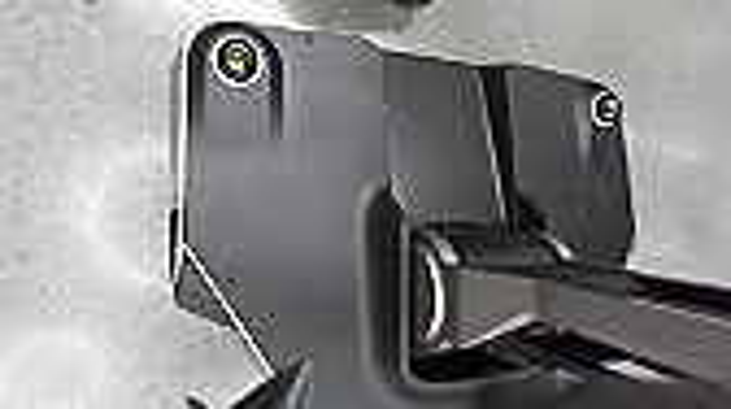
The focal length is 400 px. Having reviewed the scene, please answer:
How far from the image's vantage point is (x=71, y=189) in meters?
0.62

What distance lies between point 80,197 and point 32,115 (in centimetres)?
13.9

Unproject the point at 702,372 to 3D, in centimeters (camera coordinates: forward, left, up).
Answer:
(20.8, -17.8, -8.8)

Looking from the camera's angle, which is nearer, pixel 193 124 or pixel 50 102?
pixel 193 124

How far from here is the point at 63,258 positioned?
2.047 ft

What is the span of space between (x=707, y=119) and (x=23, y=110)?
1670 mm

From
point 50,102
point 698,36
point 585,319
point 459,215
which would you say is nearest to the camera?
point 585,319

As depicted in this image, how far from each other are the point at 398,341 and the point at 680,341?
0.26m

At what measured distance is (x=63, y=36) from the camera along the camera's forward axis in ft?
2.01

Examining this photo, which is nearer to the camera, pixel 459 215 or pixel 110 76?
pixel 459 215

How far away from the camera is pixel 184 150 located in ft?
1.32

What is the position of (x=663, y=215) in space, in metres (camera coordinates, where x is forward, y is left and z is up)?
(1.128, -0.853, -0.031)

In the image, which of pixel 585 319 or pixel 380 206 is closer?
pixel 585 319

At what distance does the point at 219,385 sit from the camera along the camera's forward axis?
2.309 feet

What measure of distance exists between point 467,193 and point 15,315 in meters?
0.71

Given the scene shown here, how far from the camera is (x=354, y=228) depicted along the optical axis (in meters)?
0.45

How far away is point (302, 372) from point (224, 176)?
335mm

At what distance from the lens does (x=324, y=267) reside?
1.411ft

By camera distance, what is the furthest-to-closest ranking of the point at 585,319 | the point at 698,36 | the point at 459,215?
the point at 698,36 > the point at 459,215 > the point at 585,319

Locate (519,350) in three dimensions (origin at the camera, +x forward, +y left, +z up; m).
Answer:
(0.351, -0.137, -0.130)

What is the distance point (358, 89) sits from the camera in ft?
1.57

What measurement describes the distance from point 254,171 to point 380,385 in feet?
0.88

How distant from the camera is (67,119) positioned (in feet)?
2.02
